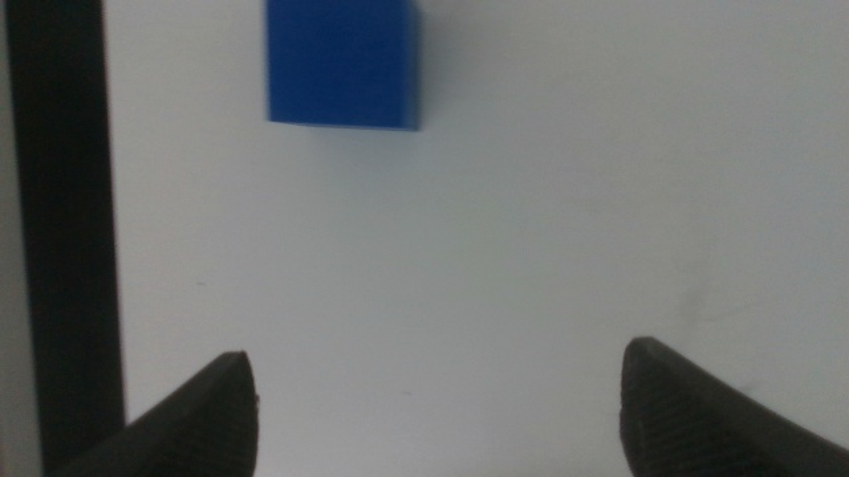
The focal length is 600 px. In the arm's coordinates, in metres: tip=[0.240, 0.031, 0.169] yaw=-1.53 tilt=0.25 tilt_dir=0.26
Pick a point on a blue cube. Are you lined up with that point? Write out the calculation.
Blue cube: pixel (342, 41)
Spot straight below the gripper: (453, 266)
Gap right in the picture ≈ -0.035 m
Gap up in the picture ≈ 0.089 m
Picture right, in the arm's axes = (cos(yaw), sin(yaw)) = (cos(-1.53), sin(-1.53)) = (0.041, -0.999)
Picture up, in the arm's axes = (-sin(yaw), cos(yaw)) = (0.999, 0.041)
Move = gap right × picture right + gap up × picture up = -0.035 × (0.041, -0.999) + 0.089 × (0.999, 0.041) = (0.087, 0.039) m
Target = tip + move = (0.240, 0.031) + (0.087, 0.039) = (0.327, 0.070) m
Distance to move = √(0.087² + 0.039²) = 0.095 m
Lined up (within 0.02 m)? 0.095 ≥ 0.02, so no
